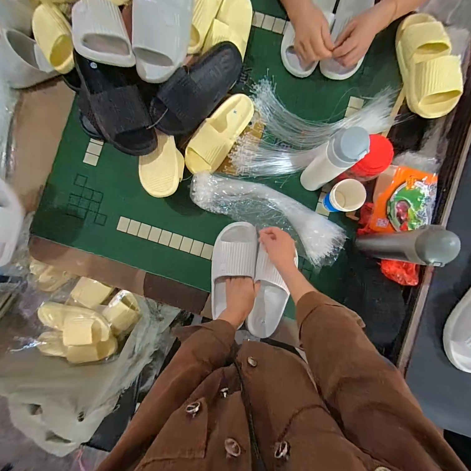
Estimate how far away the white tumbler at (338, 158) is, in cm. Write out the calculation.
Endpoints: (301, 184), (367, 132)
Physical size ≈ 18.8 cm
Size in pixels = √((367 - 301)² + (184 - 132)²) = 84 px
Focal length ≈ 210 px
Depth = focal length × physical size / size in pixels = 210 × 18.8 / 84 = 47.0 cm
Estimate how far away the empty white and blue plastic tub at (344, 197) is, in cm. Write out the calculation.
Endpoints: (322, 200), (365, 199)
Physical size ≈ 10.7 cm
Size in pixels = √((365 - 322)² + (200 - 199)²) = 43 px
Depth = focal length × physical size / size in pixels = 210 × 10.7 / 43 = 52.3 cm
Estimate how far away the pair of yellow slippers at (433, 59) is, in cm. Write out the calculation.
Endpoints: (418, 13), (439, 117)
Physical size ≈ 26.6 cm
Size in pixels = √((439 - 418)² + (117 - 13)²) = 106 px
Depth = focal length × physical size / size in pixels = 210 × 26.6 / 106 = 52.7 cm
